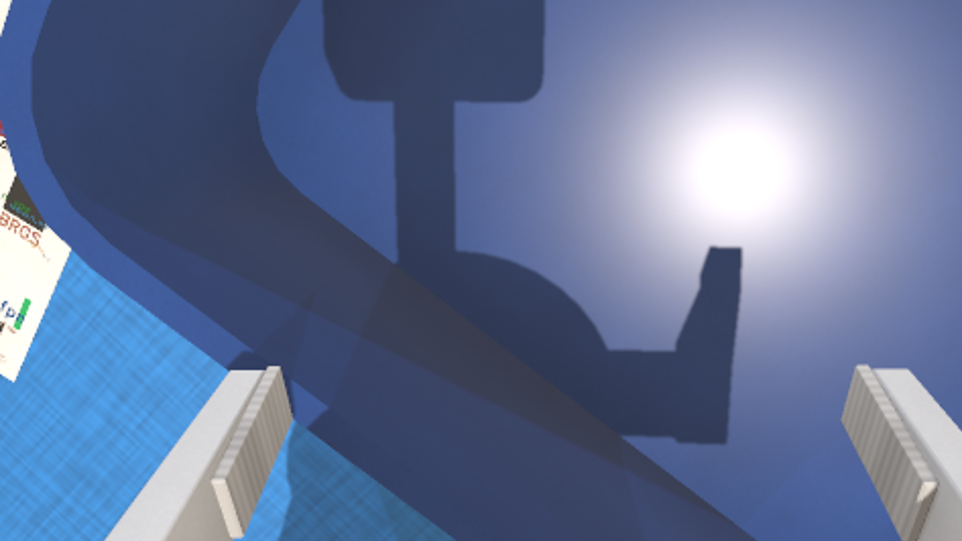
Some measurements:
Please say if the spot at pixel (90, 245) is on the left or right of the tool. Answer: Left.
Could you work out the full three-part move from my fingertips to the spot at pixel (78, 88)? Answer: 94mm to the left, then 43mm up, then 36mm forward.
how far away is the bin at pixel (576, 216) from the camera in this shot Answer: 211mm.
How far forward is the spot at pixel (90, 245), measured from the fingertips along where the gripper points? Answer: 15mm.
